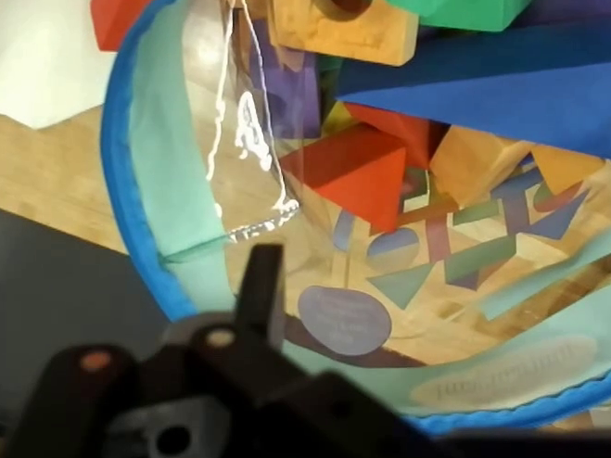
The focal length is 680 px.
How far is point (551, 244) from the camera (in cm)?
38.3
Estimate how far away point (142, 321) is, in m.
2.161
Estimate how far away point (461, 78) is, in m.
0.352
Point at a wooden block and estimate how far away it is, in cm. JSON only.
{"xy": [477, 157], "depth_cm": 40.7}
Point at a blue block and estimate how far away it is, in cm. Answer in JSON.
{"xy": [522, 82], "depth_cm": 34.5}
